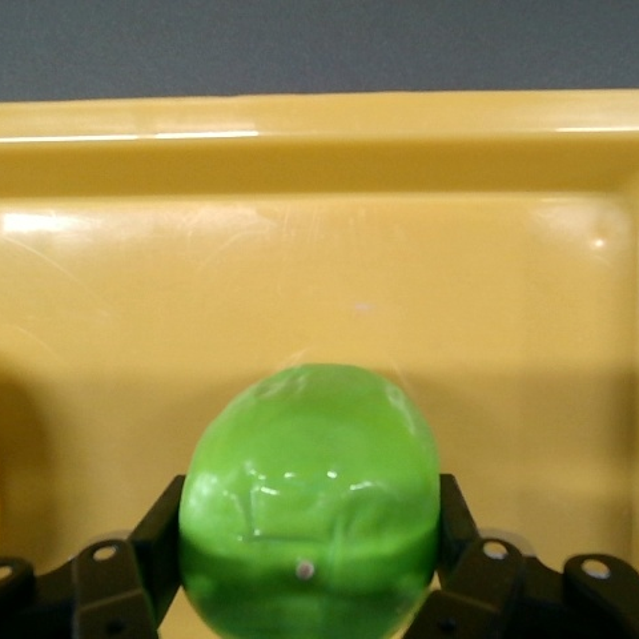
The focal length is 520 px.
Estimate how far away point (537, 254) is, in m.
0.178
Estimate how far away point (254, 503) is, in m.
0.113
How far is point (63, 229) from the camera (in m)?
0.186
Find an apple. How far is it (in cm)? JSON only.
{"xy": [309, 497], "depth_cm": 11.3}
